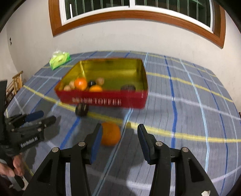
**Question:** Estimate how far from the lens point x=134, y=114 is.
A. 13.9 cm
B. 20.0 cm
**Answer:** B.

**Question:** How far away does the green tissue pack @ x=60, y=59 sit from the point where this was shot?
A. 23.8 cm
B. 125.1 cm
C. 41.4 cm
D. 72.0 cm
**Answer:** C.

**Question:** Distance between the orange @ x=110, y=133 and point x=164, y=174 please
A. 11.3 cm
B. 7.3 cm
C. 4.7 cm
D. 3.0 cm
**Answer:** A.

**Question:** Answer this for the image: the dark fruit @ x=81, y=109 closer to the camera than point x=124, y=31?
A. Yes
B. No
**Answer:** A.

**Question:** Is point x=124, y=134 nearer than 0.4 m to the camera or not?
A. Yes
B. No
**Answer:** A.

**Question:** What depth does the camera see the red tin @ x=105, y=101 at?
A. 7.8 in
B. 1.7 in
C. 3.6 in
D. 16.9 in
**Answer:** A.

